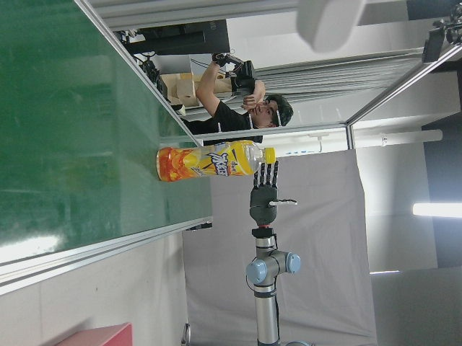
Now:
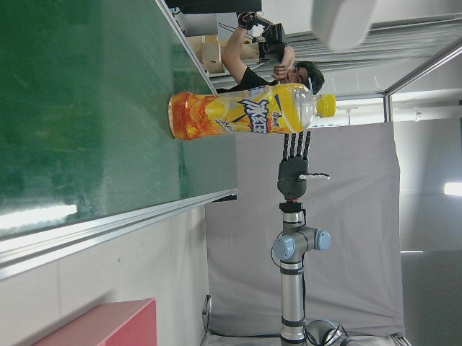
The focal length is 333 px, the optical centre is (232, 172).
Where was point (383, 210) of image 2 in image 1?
[351, 232]
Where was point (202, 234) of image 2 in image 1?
[180, 262]
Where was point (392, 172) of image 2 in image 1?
[357, 196]
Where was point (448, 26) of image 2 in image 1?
[403, 60]
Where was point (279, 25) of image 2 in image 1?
[249, 62]
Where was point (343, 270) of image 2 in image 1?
[317, 292]
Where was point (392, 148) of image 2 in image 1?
[356, 174]
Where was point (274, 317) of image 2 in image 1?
[252, 342]
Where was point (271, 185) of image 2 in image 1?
[244, 212]
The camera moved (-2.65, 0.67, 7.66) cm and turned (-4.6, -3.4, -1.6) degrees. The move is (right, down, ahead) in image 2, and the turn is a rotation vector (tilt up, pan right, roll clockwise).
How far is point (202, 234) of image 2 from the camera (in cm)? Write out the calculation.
Match in image 1: (180, 262)
Lens distortion: small
Corrected for the turn = (180, 262) rotated by (4.6, 3.4, 1.6) degrees = (199, 232)
Shift in x = 199 − 202 = -3 px, too small to triangulate
Depth by eye ≈ 157.1 cm
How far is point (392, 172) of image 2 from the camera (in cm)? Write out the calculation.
Match in image 1: (357, 196)
Lens distortion: small
Corrected for the turn = (357, 196) rotated by (4.6, 3.4, 1.6) degrees = (379, 173)
Shift in x = 379 − 392 = -13 px
Pixels from centre = 379 − 232 = 147 px
Depth = (focal length × move right − pixels from centre × move ahead) ÷ shift = (333 × (-2.65) − 147 × 7.66) ÷ (-13) = (-882.45 − 1126.02) ÷ (-13) = -2008.47 ÷ (-13) = 154.5 cm
